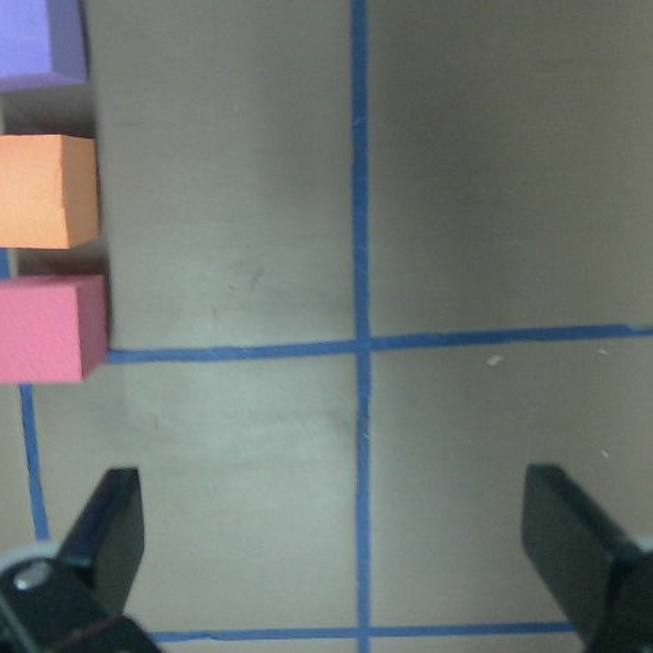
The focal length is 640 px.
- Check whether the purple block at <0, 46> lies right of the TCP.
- nope
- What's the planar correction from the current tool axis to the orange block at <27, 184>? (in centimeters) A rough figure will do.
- Move the gripper 16 centimeters left and 7 centimeters up.
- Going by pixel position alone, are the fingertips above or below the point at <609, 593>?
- The fingertips appear above the point at <609, 593> in the image.
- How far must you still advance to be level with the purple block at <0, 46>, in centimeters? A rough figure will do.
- Close to 20 centimeters.
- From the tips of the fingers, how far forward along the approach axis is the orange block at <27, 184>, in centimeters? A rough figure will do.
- Around 21 centimeters forward.
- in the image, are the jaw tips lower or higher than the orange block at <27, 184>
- The jaw tips are lower in the image.
